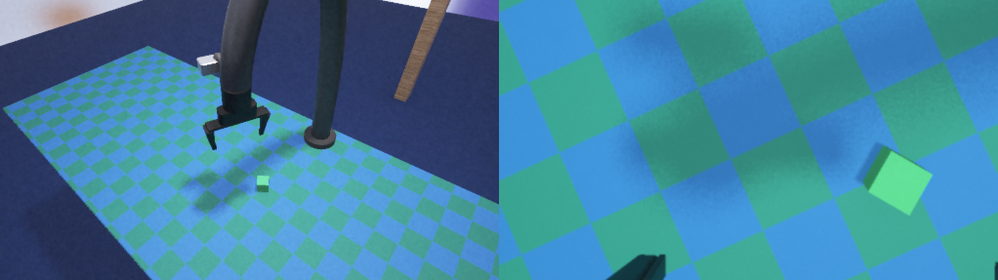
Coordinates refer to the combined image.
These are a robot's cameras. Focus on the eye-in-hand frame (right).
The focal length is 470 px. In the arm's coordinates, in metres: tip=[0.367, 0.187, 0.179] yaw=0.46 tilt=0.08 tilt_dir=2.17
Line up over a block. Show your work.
Block: pixel (896, 179)
Where the gripper would land: (813, 161)
Error right in the picture ≈ 0.048 m
Error up in the picture ≈ -0.005 m
Picture right, in the arm's axes = (cos(yaw), sin(yaw)) = (cos(0.46), sin(0.46)) = (0.896, 0.444)
Picture up, in the arm's axes = (-sin(yaw), cos(yaw)) = (-0.444, 0.896)
Move = error right × picture right + error up × picture up = 0.048 × (0.896, 0.444) + (-0.005) × (-0.444, 0.896) = (0.045, 0.017) m
Target = tip + move = (0.367, 0.187) + (0.045, 0.017) = (0.412, 0.204) m
Distance to move = √(0.045² + 0.017²) = 0.048 m
Lined up already (within 0.02 m)? 0.048 ≥ 0.02, so no
